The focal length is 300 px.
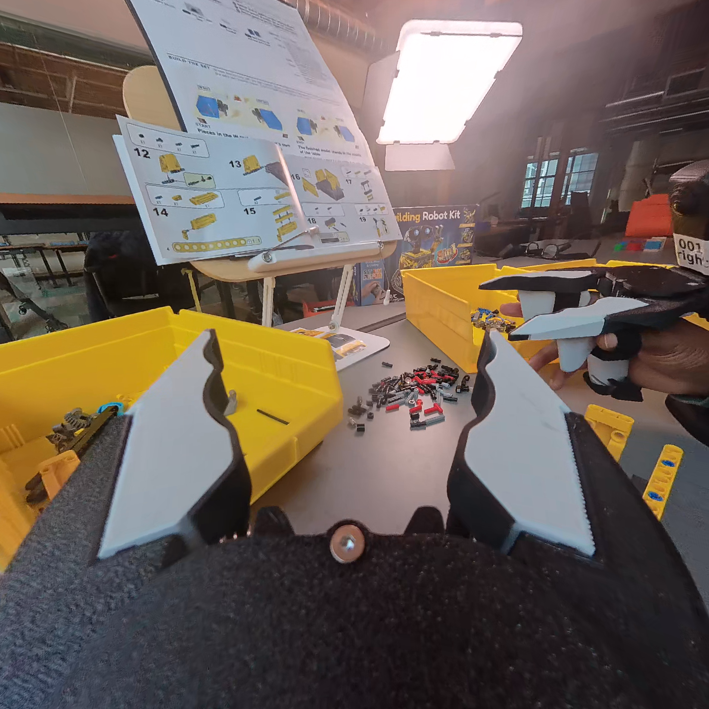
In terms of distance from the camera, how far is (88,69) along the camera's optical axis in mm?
3019

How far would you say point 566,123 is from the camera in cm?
343.0

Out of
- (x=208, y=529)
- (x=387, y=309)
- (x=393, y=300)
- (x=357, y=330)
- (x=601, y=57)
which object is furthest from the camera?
(x=601, y=57)

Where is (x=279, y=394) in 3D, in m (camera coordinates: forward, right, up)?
(0.322, -0.080, -0.043)

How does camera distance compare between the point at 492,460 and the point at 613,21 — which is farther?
the point at 613,21

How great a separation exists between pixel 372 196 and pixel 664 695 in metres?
0.532

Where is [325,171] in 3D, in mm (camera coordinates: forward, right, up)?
(430, -41, 261)

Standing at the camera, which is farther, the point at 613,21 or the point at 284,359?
the point at 613,21

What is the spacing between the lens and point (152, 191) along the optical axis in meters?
0.284

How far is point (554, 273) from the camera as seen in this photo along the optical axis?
0.311 metres

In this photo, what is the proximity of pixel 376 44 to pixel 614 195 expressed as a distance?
3.930m

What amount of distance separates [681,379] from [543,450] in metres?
0.282

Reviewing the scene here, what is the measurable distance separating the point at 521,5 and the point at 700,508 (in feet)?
15.846

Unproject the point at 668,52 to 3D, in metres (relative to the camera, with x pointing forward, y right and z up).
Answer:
(3.707, 3.913, 3.757)

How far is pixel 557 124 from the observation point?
3384mm

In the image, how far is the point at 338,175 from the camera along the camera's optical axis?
444 mm

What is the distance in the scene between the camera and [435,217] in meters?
0.723

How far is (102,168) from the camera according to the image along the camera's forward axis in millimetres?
2901

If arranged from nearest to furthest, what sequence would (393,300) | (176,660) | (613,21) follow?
(176,660) → (393,300) → (613,21)

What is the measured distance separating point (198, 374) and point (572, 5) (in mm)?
4894

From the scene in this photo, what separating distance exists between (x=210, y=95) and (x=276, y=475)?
42.3 centimetres

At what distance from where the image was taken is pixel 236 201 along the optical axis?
332mm

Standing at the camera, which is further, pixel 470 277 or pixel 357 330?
pixel 470 277
